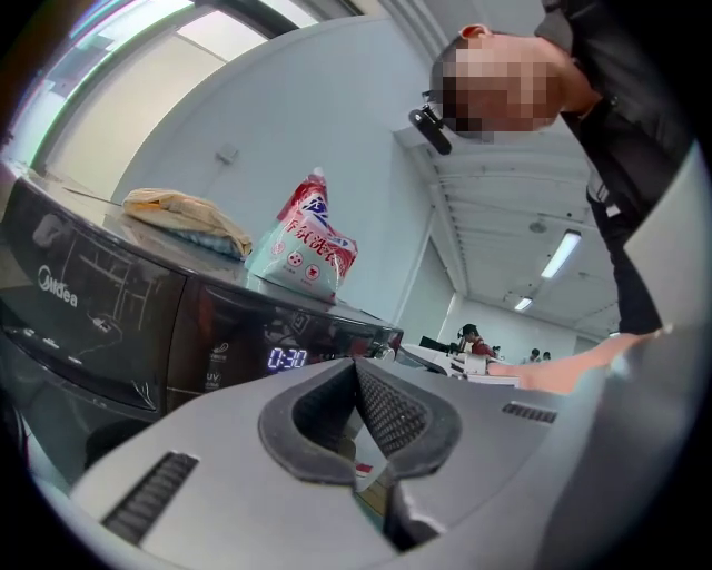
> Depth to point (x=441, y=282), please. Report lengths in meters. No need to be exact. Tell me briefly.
Close to 3.4 metres.
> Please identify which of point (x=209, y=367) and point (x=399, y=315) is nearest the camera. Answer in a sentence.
Point (x=209, y=367) is nearer.
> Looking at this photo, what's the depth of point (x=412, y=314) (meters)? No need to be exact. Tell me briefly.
2.6 metres, roughly.
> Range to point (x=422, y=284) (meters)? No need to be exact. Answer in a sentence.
The depth is 2.6 metres.
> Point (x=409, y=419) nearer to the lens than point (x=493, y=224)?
yes
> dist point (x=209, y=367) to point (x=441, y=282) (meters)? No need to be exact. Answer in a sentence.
It comes to 3.9 metres.
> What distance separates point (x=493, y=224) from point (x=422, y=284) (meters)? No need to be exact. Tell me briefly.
Somewhere around 1.4 metres.
